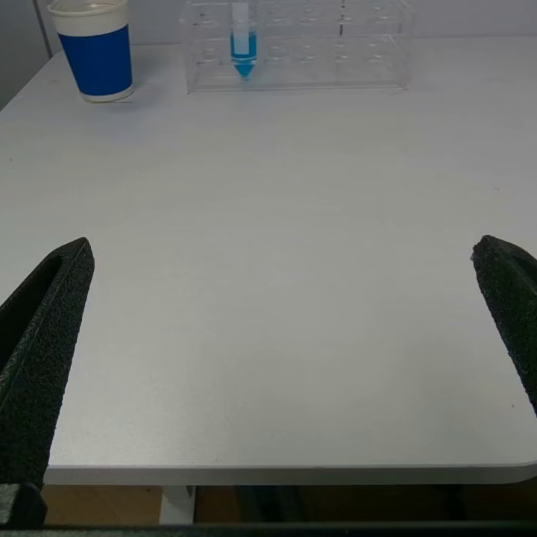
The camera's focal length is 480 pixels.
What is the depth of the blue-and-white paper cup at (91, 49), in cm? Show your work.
Real size: about 6.8 cm
Opposite edges: (65, 52), (130, 47)
Apparent size = sqrt((130 - 65)^2 + (52 - 47)^2) = 65 px
Distance from the camera = focal length * real size / apparent size = 480 * 6.8 / 65 = 50.2 cm
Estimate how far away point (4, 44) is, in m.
0.722
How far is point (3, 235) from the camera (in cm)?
35.9
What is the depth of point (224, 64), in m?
0.572
